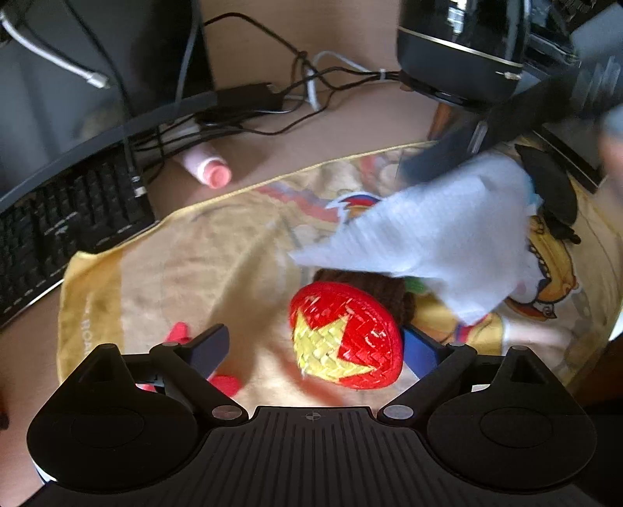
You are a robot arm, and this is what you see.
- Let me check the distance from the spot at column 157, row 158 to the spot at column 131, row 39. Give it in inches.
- 7.0 inches.
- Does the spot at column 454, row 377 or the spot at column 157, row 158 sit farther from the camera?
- The spot at column 157, row 158.
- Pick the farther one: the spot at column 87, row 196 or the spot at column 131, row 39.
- The spot at column 87, row 196.
